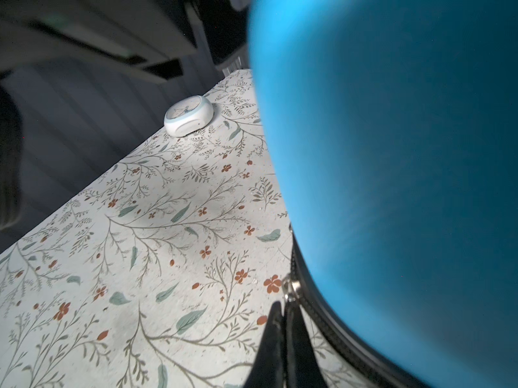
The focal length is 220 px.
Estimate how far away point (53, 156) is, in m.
0.42
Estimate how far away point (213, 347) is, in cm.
18.4
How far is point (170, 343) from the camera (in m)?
0.20
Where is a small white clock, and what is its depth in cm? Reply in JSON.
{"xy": [187, 117], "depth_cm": 42.8}
